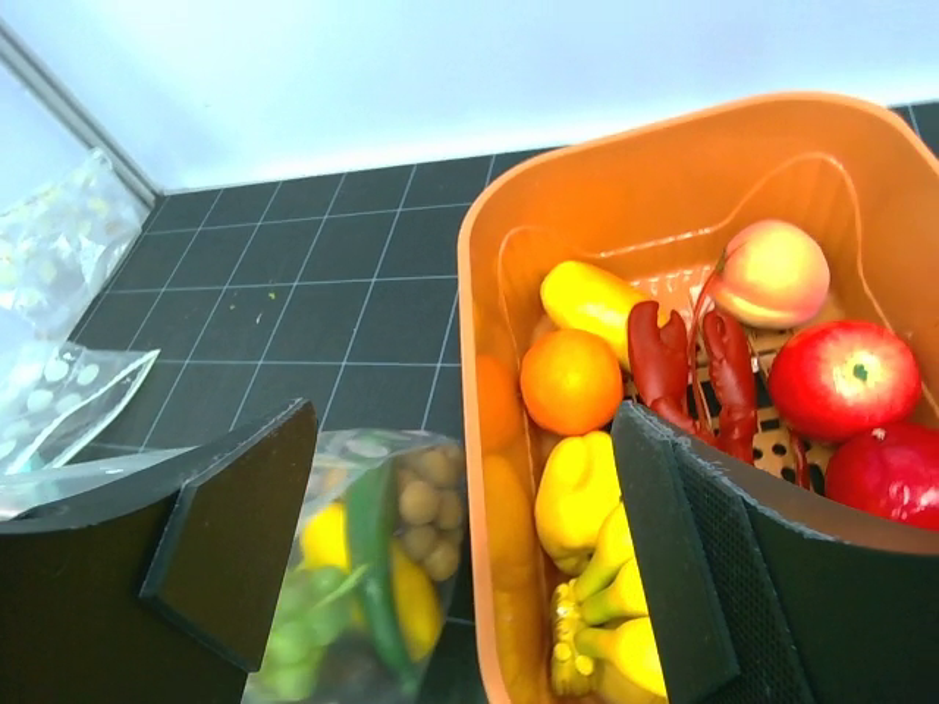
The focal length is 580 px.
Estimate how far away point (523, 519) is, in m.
0.34
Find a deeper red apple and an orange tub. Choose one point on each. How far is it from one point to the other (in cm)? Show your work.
Deeper red apple: pixel (842, 380), depth ≈ 33.0 cm
Orange tub: pixel (643, 204), depth ≈ 43.6 cm
Gap across the image ≈ 15.4 cm
Depth gap = 43.6 - 33.0 = 10.6 cm
Distance = √(gap across the image² + depth gap²) = √(15.4² + 10.6²) = 18.7 cm
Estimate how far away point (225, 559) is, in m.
0.10
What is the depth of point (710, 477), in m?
0.09
